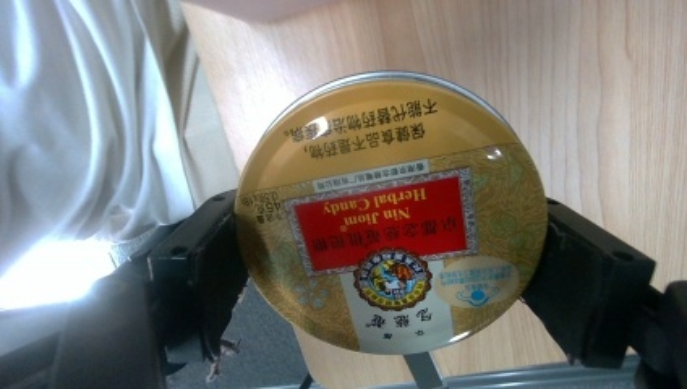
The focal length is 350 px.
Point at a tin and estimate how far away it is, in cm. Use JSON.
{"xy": [392, 200], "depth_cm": 7.5}
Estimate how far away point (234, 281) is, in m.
0.083
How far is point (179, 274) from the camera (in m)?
0.066
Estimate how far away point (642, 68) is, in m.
0.210
